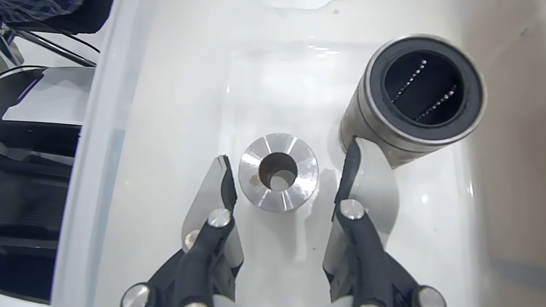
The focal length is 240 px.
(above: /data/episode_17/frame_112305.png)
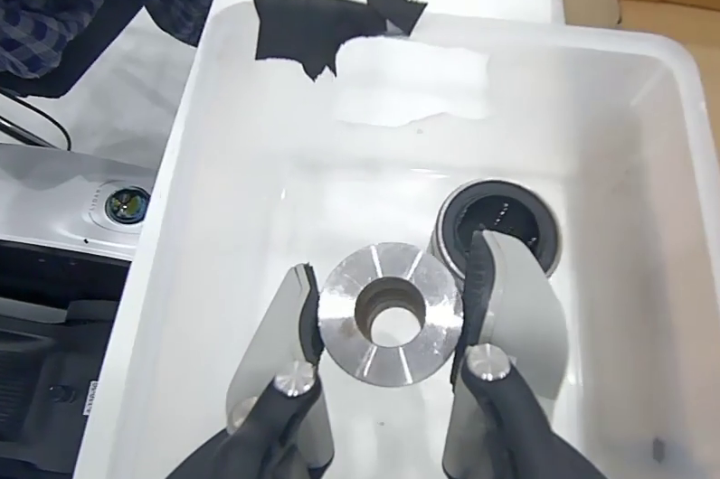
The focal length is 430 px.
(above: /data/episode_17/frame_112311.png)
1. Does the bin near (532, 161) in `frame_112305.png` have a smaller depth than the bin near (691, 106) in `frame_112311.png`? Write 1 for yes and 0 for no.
1
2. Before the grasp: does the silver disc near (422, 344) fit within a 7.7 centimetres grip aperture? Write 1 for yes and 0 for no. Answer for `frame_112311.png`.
1
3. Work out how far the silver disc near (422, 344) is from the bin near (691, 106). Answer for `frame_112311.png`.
14.7 centimetres
